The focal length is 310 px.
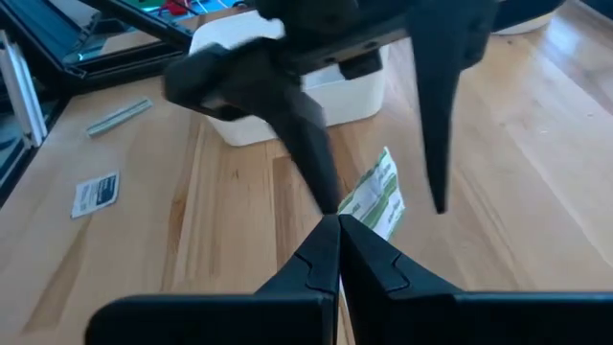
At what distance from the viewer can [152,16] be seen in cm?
41.3

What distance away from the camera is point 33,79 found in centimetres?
44.3

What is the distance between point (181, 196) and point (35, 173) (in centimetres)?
21.8

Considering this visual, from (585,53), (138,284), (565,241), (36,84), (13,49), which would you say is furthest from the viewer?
(36,84)

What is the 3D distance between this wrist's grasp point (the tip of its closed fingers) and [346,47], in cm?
8.4

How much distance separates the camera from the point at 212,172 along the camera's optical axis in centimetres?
32.2

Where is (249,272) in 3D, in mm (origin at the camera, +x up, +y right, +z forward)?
(-78, -50, 246)

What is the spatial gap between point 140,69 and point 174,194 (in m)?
0.258

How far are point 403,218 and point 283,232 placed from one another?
0.324 feet

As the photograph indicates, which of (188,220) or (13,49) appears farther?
(13,49)

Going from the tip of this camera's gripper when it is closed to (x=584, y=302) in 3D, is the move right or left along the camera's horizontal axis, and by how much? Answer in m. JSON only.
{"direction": "right", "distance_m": 0.020}

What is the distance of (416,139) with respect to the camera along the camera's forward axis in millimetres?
300

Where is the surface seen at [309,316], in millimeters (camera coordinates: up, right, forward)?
(-16, 0, 36)

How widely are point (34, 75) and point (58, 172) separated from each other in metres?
0.185

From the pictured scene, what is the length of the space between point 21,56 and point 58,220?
0.857 feet

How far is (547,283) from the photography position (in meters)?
0.203

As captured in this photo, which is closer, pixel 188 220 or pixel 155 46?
pixel 188 220

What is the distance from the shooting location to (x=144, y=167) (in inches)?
13.65

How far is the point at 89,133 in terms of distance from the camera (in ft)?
1.311

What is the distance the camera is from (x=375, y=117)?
1.079ft

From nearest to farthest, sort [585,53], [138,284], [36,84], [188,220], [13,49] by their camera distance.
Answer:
[138,284] → [188,220] → [585,53] → [13,49] → [36,84]

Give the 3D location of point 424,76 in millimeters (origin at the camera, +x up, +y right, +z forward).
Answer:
(38, 43, 119)

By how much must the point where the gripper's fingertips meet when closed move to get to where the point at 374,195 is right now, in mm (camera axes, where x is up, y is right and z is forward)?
(9, 17, 33)

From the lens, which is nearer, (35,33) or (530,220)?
(530,220)

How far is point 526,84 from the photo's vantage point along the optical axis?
318mm

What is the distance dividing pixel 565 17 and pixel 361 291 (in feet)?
1.565

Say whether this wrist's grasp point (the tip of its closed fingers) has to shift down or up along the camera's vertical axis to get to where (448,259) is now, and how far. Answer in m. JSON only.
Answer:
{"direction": "down", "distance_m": 0.043}
